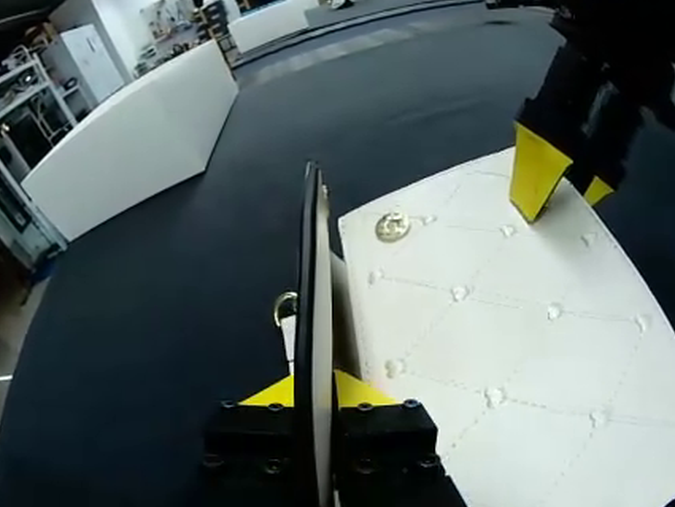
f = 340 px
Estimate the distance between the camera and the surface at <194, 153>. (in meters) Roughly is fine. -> approx. 0.41 m
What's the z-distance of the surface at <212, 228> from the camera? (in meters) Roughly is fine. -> approx. 0.33 m
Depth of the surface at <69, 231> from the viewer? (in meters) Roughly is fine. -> approx. 0.45 m
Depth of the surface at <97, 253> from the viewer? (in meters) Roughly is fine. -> approx. 0.39 m
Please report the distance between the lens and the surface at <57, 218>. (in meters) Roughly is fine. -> approx. 0.43 m
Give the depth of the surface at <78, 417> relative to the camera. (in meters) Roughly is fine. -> approx. 0.20 m
